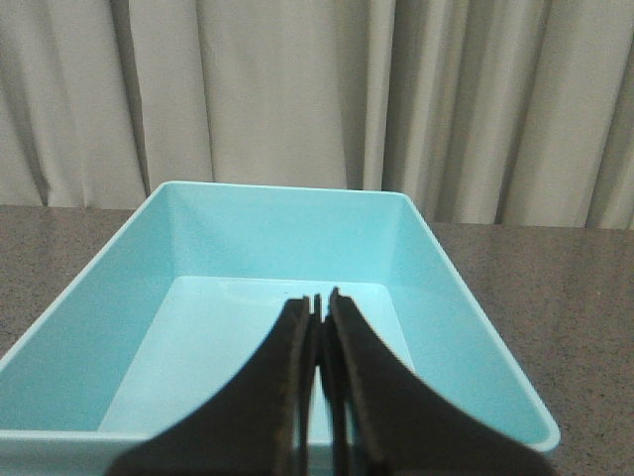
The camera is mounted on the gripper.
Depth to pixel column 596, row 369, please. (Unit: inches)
16.0 in.
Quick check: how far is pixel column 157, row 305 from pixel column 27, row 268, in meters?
0.176 m.
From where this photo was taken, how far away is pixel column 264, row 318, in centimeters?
44.1 cm.
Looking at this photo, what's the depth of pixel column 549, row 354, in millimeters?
422 mm.
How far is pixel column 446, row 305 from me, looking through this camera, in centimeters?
33.1 cm.
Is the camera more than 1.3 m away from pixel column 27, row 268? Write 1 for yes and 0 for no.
0
